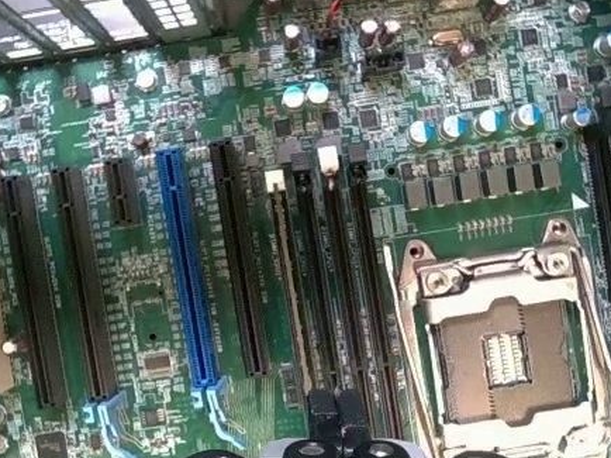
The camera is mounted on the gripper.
Guess how far the point at (58, 73) is from the lens. (in centimetres) No need to be exact. Digits only.

22

So how far away from us is the point at (66, 457) in this picture? (in centimetres) No need to be exact. Digits only.

21

Tell me the distance between the camera and the point at (245, 159). (in centimetres) No need to be exact. Digits only.

21

Tell me how far into the scene the point at (75, 114) sits, measured from the camera. (in centimetres) No need to be exact. Digits only.

22

How long would a straight line from the point at (6, 86) to the point at (66, 457) be? (in centimetres) No need to be exact. Digits only.

15

From the camera, how far is the point at (441, 336)? (in centimetres) No need to be exact. Digits only.

21

Find out if the point at (6, 86) is farther than 10 centimetres from the camera
True or false?

True

